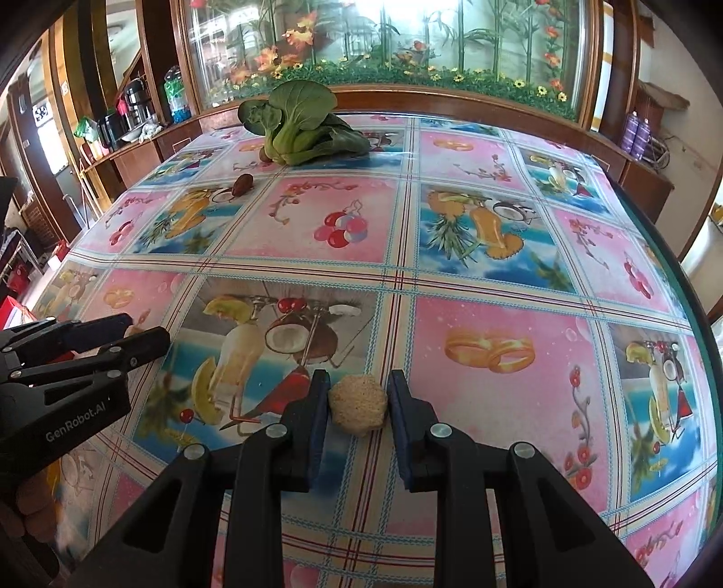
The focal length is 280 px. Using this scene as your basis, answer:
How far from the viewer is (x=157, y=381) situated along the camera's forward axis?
0.435ft

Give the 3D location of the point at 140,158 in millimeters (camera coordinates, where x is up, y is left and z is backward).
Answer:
(758, 1120, -949)

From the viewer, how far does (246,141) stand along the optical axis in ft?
1.24

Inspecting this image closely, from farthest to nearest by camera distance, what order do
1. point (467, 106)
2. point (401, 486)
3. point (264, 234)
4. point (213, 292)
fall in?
point (467, 106) → point (264, 234) → point (213, 292) → point (401, 486)

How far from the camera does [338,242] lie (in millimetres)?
196

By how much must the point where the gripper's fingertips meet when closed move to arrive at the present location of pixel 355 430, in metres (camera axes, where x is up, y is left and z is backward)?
(-0.015, 0.002, 0.021)

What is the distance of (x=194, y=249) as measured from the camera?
205 mm

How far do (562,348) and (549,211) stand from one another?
6.60 inches

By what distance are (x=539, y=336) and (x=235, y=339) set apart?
17.9cm

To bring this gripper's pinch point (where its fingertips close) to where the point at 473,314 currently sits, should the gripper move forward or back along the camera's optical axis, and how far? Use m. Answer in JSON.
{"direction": "forward", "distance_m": 0.023}

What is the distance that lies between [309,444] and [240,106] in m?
0.36

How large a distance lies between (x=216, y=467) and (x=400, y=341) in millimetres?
106

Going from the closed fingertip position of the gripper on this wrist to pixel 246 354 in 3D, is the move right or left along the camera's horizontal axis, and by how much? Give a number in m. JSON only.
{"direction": "left", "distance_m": 0.063}

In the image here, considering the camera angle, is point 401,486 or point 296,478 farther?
point 401,486

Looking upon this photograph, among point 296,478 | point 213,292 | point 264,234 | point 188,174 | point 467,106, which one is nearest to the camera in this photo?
point 296,478

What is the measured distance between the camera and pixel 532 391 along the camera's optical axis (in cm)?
12.0

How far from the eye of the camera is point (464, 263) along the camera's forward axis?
17.7cm

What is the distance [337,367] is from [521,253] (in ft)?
0.52

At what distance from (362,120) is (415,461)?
0.45 metres

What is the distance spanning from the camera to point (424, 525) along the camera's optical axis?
0.09m

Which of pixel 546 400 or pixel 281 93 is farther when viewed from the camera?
pixel 281 93

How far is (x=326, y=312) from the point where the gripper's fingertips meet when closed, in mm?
47

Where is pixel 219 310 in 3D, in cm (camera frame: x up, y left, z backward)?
(-0.3, 8.9, -16.3)

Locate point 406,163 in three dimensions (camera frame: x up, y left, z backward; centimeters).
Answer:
(15.9, -5.4, -28.0)

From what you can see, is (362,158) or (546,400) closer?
(546,400)

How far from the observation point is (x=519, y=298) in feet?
0.52

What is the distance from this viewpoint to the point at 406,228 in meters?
0.20
